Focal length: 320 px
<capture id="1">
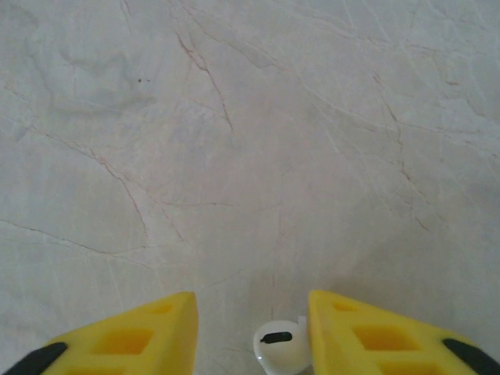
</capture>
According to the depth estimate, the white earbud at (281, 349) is 0.09 meters from the camera.
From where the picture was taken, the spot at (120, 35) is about 0.15 meters away.
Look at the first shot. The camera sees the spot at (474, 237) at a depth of 0.09 meters.
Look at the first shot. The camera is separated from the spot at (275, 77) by 0.12 meters.
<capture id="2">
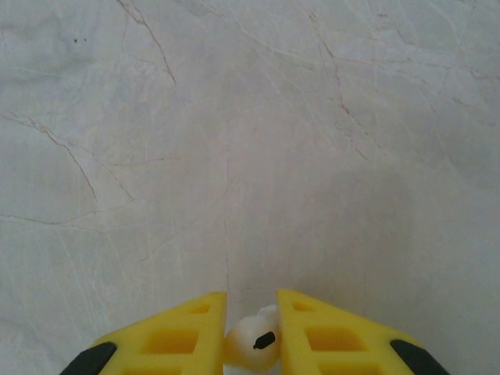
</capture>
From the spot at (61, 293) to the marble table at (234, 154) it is 0.09 meters.
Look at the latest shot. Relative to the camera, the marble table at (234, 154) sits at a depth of 0.11 meters.
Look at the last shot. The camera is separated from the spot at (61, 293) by 0.13 meters.
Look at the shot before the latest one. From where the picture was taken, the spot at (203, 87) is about 0.13 meters away.
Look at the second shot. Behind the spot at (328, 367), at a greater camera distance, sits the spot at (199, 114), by 0.06 meters.
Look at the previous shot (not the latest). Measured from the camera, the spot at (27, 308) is 0.15 meters away.
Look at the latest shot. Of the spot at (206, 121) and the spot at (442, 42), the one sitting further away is the spot at (206, 121).
